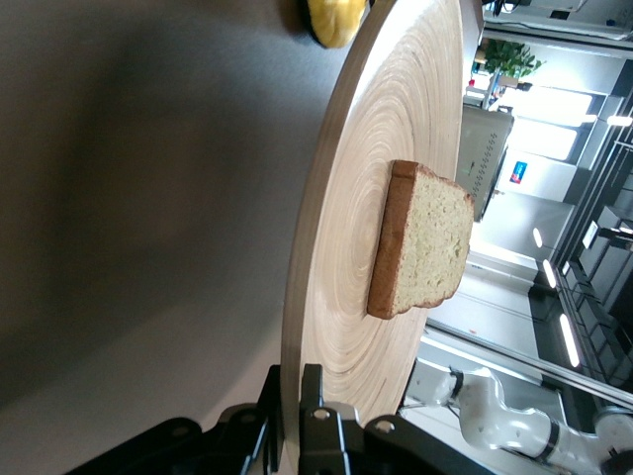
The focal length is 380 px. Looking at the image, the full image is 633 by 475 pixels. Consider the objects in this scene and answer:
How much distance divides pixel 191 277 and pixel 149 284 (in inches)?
1.29

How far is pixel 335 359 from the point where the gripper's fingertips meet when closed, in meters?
0.052

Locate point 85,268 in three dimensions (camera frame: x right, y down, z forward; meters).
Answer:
(-0.094, 0.011, 0.153)

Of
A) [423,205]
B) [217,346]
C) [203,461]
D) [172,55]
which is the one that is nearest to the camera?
[203,461]

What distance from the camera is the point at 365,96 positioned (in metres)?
0.178

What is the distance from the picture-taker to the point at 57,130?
0.416ft

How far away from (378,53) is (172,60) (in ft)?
0.284

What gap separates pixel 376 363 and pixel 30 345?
20.7 centimetres

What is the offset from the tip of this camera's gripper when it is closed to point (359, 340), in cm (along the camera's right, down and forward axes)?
(3.6, 0.1, 8.0)

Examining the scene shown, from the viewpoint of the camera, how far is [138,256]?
0.179 m

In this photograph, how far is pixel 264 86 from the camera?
23.0cm

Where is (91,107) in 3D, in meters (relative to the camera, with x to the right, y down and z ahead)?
(-0.081, -0.048, 0.135)

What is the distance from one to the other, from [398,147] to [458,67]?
0.075m

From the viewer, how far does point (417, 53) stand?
0.203m

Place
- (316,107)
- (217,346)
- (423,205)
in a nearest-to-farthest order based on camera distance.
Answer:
(423,205)
(217,346)
(316,107)

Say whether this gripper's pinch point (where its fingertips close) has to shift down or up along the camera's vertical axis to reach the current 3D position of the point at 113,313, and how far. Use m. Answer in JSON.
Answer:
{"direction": "up", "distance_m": 0.030}

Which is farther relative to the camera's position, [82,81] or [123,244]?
[123,244]

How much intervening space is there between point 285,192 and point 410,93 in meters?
0.124

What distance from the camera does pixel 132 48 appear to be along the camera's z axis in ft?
0.468

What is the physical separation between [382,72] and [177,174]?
0.110m

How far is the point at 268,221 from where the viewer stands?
0.291 metres

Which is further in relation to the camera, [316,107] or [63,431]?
[316,107]

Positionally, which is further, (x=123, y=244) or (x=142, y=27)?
(x=123, y=244)

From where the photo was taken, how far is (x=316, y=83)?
0.965 ft

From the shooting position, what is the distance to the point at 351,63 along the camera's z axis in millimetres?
128

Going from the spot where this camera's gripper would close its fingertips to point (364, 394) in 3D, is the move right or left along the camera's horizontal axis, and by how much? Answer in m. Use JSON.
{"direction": "right", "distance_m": 0.041}

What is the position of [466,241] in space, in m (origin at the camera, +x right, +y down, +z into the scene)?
(0.122, 0.000, 0.318)
